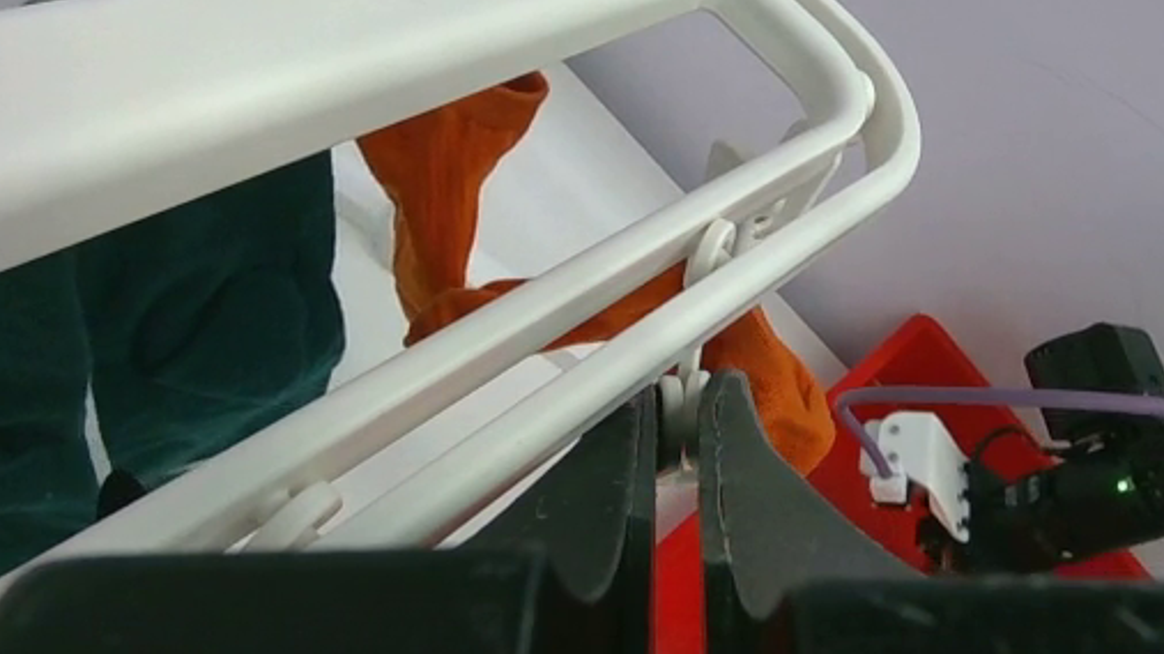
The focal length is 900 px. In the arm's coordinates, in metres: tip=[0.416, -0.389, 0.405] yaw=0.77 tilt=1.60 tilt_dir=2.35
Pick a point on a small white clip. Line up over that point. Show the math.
Small white clip: at (711, 249)
Going straight down, the gripper lands at: (679, 393)
Error right in the image ≈ -0.009 m (measured in the arm's xy plane; from this camera angle, the point appears right of the landing spot)
Error up in the image ≈ 0.008 m
Image right, in the arm's axes = (cos(yaw), sin(yaw)) = (cos(0.77), sin(0.77)) = (0.718, 0.696)
Image up, in the arm's axes = (-sin(yaw), cos(yaw)) = (-0.696, 0.718)
Move = error right × image right + error up × image up = -0.009 × (0.718, 0.696) + 0.008 × (-0.696, 0.718) = (-0.012, -0.001) m
Target = tip + move = (0.416, -0.389) + (-0.012, -0.001) = (0.404, -0.390) m
Length of the move = √((-0.012)² + (-0.001)²) = 0.012 m
Lined up before moving (within 0.02 m)? 0.012 < 0.02, so yes
